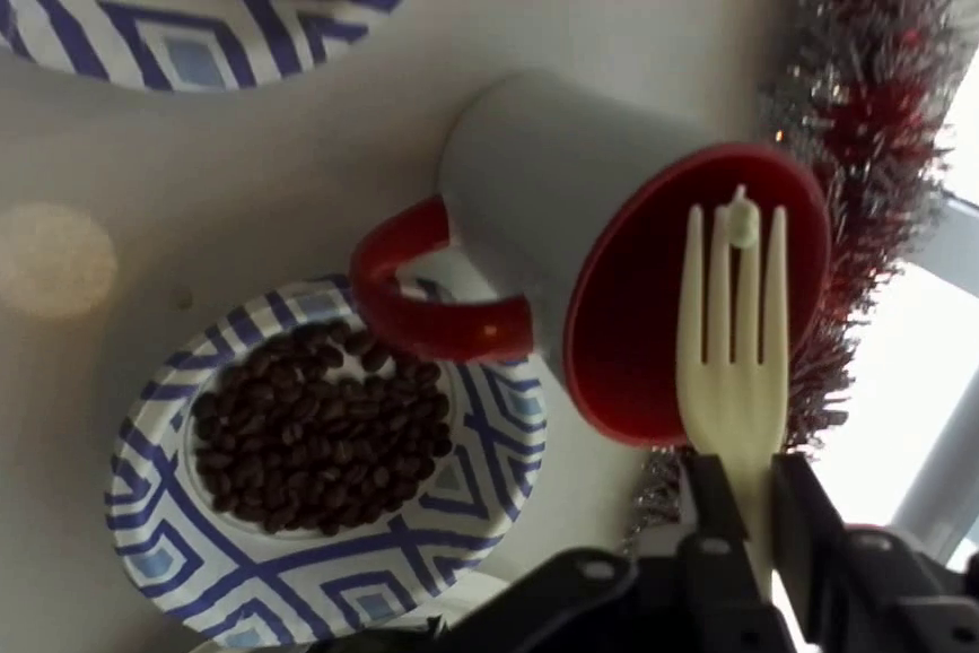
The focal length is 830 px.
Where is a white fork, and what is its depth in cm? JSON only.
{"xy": [735, 412], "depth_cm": 16.9}
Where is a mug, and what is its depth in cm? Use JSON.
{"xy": [551, 170], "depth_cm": 21.9}
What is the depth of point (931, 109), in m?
0.33
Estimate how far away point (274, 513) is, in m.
0.31
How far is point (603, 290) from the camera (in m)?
0.24
